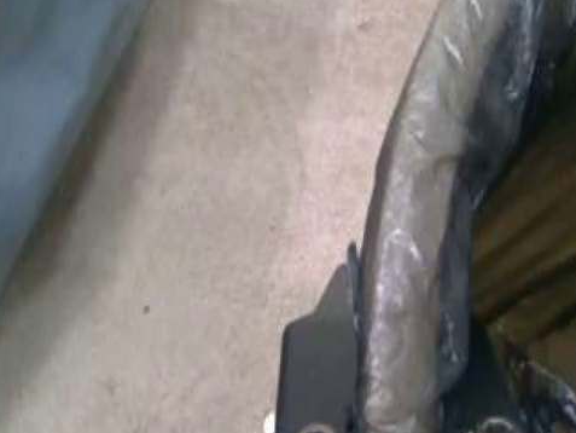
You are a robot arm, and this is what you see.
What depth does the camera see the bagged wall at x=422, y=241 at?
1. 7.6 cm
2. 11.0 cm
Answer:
2
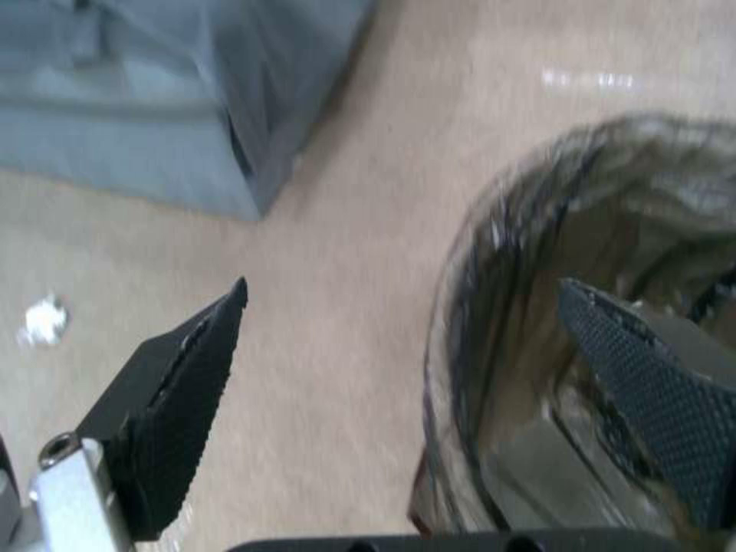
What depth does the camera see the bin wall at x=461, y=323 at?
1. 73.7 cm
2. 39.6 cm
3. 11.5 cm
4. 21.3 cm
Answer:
4
